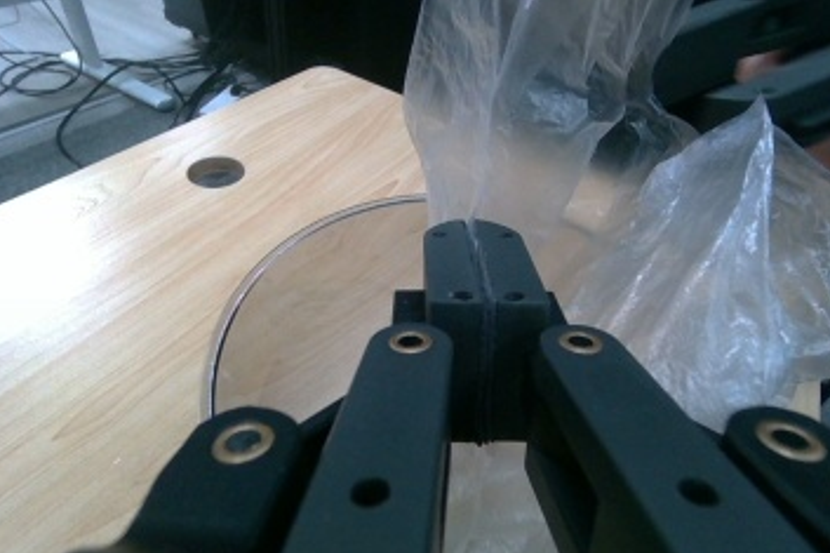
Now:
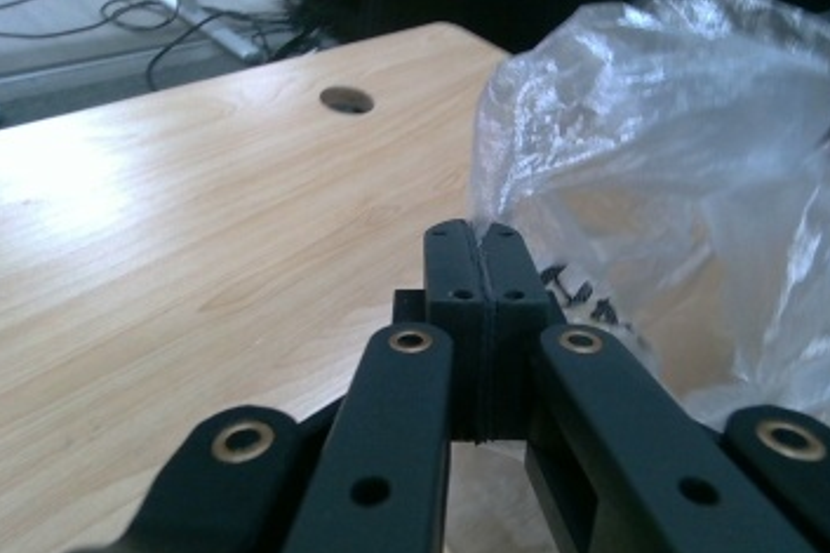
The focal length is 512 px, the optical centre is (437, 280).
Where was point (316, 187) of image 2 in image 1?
[181, 276]
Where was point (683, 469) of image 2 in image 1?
on the gripper
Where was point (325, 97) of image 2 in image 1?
[192, 174]
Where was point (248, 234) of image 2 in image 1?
[107, 343]
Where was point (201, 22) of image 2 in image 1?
[107, 76]
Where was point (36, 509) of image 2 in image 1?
out of view
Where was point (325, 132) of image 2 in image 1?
[191, 213]
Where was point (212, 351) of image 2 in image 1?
[67, 484]
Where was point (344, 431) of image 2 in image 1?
on the gripper
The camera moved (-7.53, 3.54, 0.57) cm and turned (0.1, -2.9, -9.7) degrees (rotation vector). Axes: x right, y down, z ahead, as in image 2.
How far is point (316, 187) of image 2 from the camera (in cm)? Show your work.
Same point in image 1: (181, 276)
Lens distortion: small
Without the rotation = (181, 276) rotated by (-0.1, 2.9, 9.7) degrees = (217, 237)
Disparity in x = 217 − 316 = -99 px
Pixels from centre = 217 − 437 = -220 px
Depth = (focal length × move right − pixels from centre × move ahead) / disparity = (512 × (-7.53) − (-220) × 0.57) / (-99) = (-3855.36 − (-125.4)) / (-99) = -3729.96 / (-99) = 37.7 cm
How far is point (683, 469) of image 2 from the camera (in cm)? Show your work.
Same point in image 1: it moves with the camera, so can't triangulate
Depth ≈ 5.4 cm
